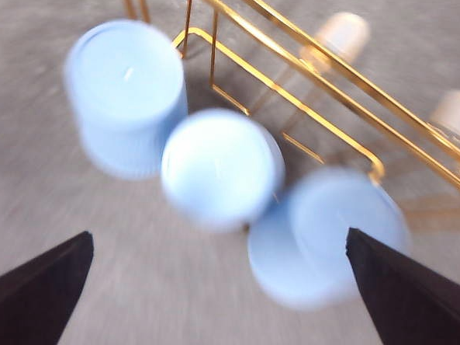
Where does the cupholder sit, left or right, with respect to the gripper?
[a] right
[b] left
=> a
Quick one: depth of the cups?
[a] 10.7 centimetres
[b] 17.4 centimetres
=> b
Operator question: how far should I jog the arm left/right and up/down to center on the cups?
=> left by 0.1 centimetres, up by 0.5 centimetres
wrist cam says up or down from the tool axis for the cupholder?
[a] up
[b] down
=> a
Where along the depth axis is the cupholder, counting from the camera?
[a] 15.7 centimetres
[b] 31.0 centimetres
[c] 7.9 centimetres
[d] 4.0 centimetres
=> a
